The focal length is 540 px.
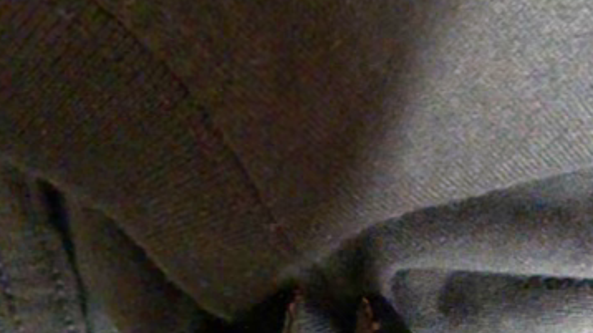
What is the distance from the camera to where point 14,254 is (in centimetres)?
8.9

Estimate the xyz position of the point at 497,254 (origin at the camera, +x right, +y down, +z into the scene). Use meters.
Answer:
(0.036, 0.016, 0.095)

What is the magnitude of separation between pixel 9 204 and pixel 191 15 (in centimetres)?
4.2

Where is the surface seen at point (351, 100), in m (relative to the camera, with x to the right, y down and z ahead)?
(0.008, -0.010, 0.080)

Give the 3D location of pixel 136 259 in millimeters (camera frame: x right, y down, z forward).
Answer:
(-26, 15, 93)

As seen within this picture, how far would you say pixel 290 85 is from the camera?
0.259 feet

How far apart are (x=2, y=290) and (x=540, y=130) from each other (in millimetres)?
90

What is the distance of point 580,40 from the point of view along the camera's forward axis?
76 mm

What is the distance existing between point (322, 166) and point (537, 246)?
0.04 m

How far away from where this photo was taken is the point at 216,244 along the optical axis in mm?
88

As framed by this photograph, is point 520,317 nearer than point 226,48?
No

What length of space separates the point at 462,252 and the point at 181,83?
5.6 cm

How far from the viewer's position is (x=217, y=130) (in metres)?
0.08

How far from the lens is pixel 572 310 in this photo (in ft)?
0.34

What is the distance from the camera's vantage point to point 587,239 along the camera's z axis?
0.310 ft

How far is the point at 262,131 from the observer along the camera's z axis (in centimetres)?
8.2

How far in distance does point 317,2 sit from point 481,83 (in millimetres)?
27

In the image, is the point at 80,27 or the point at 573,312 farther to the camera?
the point at 573,312

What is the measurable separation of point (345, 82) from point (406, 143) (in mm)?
14

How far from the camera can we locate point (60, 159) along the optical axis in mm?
81

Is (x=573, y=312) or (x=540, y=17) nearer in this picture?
(x=540, y=17)
